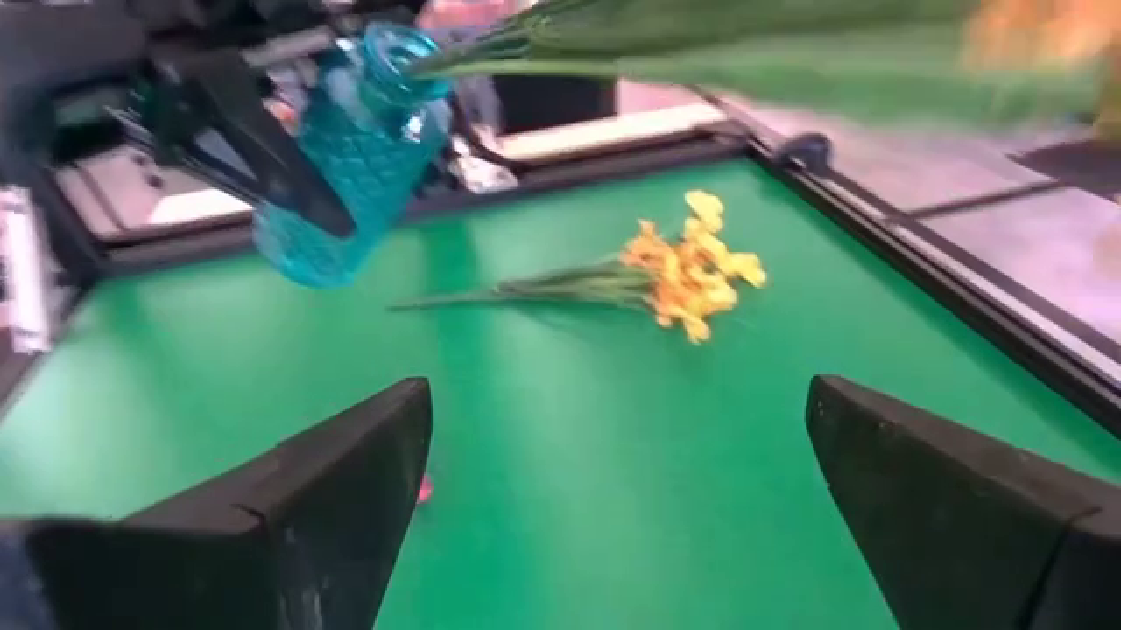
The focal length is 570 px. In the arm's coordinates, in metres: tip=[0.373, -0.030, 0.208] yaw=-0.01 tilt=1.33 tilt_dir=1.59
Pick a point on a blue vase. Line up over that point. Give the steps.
Blue vase: pixel (375, 116)
Where the gripper would land: below the image
Error right in the image ~ -0.077 m
Error up in the image ~ 0.138 m
Image right, in the arm's axes = (cos(yaw), sin(yaw)) = (cos(-0.01), sin(-0.01)) = (1.000, -0.010)
Image up, in the arm's axes = (-sin(yaw), cos(yaw)) = (0.010, 1.000)
Move = error right * image right + error up * image up = -0.077 * (1.000, -0.010) + 0.138 * (0.010, 1.000) = (-0.076, 0.139) m
Goal = tip + move = (0.373, -0.030) + (-0.076, 0.139) = (0.297, 0.109) m
Distance to move = sqrt((-0.076)**2 + 0.139**2) = 0.158 m
Lined up before the move (within 0.02 m)? 0.158 >= 0.02, so no
